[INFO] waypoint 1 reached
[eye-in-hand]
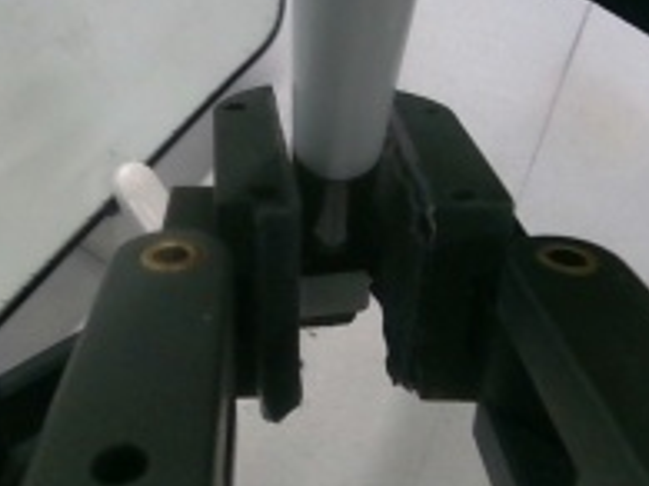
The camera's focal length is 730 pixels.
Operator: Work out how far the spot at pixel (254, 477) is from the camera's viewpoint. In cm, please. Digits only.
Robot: 18.8
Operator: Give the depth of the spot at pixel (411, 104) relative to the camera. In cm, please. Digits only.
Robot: 10.7
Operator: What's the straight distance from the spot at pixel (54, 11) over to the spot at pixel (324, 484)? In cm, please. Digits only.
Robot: 13.8
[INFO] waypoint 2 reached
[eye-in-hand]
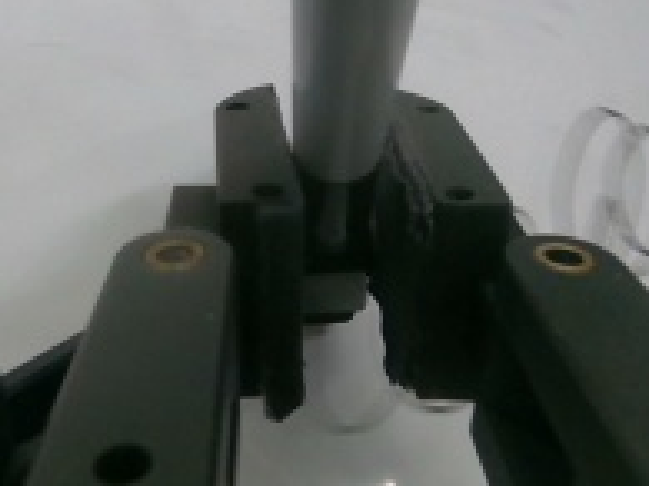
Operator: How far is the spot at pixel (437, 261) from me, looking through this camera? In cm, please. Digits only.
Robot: 8.5
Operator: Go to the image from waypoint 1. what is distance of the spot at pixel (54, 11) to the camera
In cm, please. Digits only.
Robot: 16.7
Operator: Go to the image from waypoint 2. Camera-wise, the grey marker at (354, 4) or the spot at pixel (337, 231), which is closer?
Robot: grey marker at (354, 4)
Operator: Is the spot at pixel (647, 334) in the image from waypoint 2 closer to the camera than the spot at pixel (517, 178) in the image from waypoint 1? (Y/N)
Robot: Y.
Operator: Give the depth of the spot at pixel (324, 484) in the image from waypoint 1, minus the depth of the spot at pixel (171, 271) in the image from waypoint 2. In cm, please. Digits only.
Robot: 12.0
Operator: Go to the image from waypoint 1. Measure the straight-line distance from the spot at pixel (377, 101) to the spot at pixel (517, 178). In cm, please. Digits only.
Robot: 23.1
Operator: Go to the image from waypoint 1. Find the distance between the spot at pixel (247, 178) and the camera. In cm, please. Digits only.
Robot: 8.9
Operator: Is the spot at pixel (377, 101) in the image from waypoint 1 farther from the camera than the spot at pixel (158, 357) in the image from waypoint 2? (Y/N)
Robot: Y.
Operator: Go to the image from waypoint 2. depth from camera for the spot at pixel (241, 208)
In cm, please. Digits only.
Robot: 8.4
